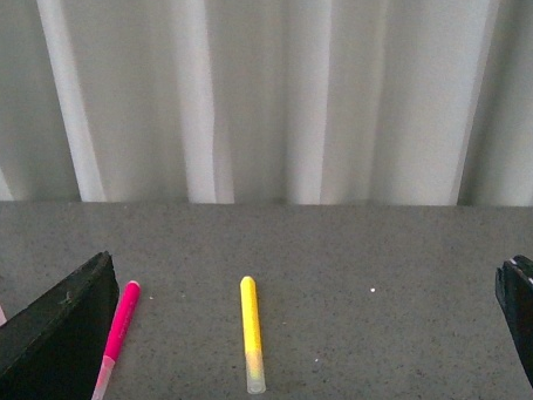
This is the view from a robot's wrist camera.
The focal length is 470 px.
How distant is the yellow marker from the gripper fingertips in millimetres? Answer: around 362 millimeters
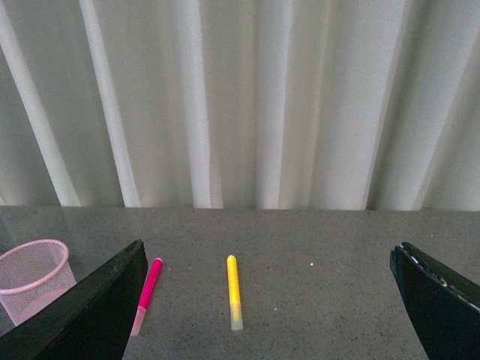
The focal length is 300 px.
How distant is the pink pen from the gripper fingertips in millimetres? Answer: around 392 millimeters
